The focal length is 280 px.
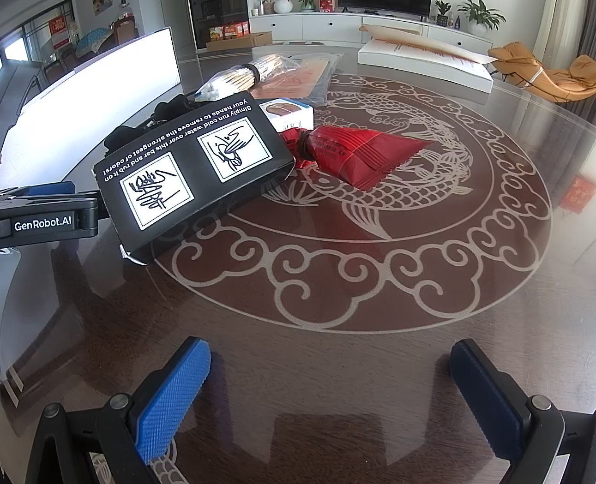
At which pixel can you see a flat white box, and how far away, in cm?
[425, 62], 30.9 cm

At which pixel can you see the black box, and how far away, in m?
(195,168), 0.141 m

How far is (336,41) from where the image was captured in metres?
2.17

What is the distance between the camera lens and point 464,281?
0.383ft

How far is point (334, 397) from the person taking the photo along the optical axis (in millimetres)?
92

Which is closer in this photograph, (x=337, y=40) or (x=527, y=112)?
(x=527, y=112)

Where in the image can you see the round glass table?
[370,274]

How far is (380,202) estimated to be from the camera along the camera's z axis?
0.15 metres

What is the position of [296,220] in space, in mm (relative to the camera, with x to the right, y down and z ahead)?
(-1, -11, 149)

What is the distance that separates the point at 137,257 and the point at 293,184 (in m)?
0.10

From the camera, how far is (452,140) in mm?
197

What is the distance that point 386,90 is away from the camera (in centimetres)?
27.0

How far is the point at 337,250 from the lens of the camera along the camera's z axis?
0.442 ft

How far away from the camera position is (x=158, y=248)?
13.5cm

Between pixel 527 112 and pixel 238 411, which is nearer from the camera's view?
pixel 238 411

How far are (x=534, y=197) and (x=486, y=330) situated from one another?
0.418ft

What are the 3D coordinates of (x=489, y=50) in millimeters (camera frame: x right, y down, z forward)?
(1254, -1360, 1286)

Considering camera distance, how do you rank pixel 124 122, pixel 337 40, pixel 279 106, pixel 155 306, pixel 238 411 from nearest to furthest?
1. pixel 238 411
2. pixel 155 306
3. pixel 279 106
4. pixel 124 122
5. pixel 337 40

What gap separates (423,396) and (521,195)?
159mm

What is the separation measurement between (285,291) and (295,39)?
9.722 ft

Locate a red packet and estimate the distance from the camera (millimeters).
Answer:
(365,152), 121 millimeters
